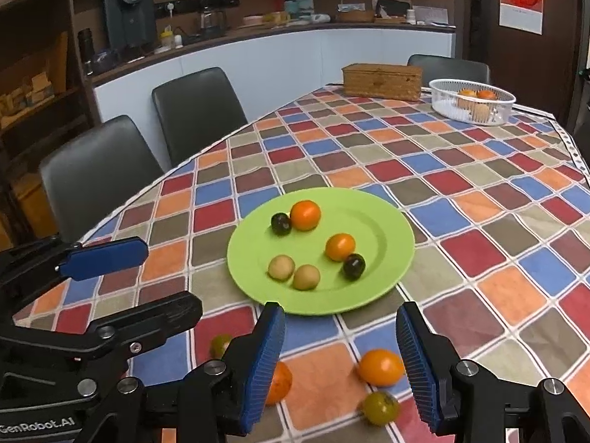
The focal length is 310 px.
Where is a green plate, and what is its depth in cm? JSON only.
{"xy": [381, 230], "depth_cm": 37.6}
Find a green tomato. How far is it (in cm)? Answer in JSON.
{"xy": [381, 407], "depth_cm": 19.6}
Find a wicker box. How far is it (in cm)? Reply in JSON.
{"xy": [364, 80], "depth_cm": 90.3}
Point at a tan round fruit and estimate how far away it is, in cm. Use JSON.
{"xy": [306, 278], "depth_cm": 30.2}
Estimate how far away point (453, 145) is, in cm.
60.9
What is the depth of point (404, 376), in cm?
23.7
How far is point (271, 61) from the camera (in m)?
1.461
